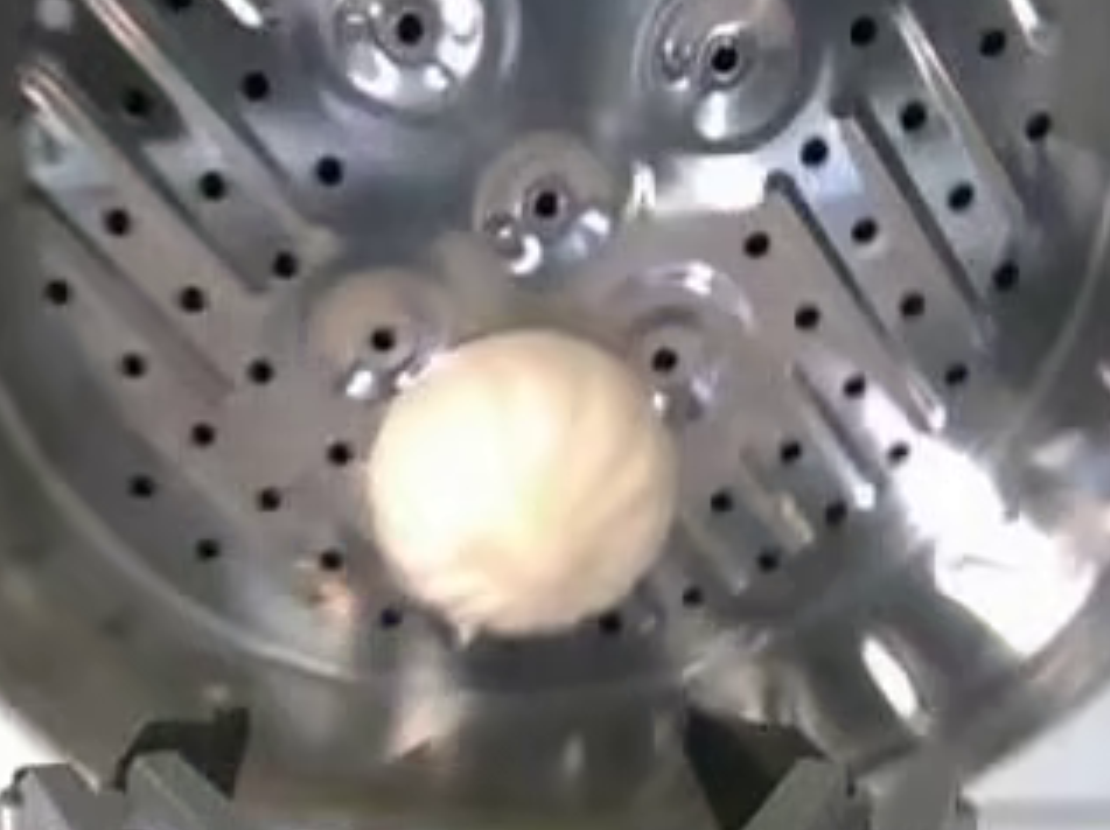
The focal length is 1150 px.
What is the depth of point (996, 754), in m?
0.263
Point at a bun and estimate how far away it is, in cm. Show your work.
Pixel: (516, 485)
Opposite edges: (369, 522), (674, 446)
Apparent span = √((674 − 369)² + (522 − 446)²) = 314 px
Real span ≈ 7.6 cm
Distance = focal length × real span ÷ apparent span = 1150 × 7.6 ÷ 314 = 27.8 cm
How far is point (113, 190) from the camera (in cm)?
26.6
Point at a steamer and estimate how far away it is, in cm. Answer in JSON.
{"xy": [1104, 481], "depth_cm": 26.3}
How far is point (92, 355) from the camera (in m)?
0.282
